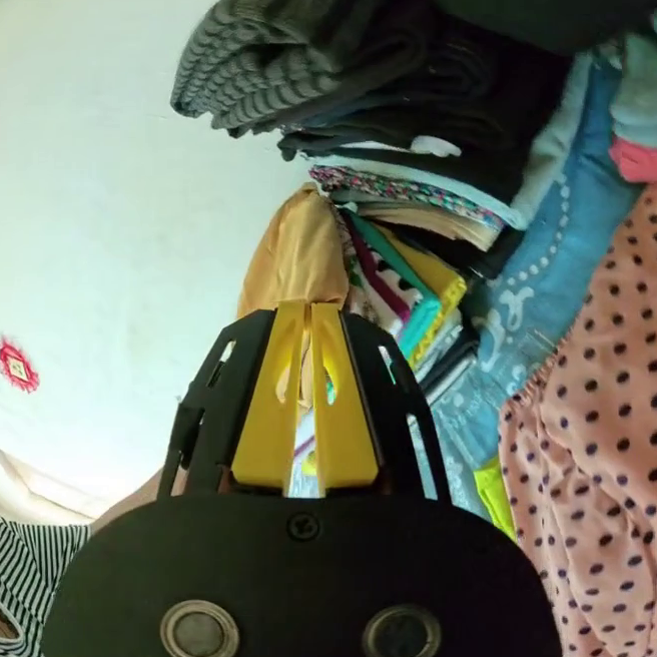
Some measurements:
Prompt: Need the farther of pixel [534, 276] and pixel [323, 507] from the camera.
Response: pixel [534, 276]

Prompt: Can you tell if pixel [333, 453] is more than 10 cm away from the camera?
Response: no

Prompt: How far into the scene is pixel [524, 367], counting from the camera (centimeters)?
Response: approximately 25.5 cm

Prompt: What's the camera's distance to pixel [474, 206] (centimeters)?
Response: approximately 25.0 cm

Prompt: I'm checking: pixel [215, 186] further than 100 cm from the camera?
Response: no

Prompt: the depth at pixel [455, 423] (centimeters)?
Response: approximately 32.8 cm

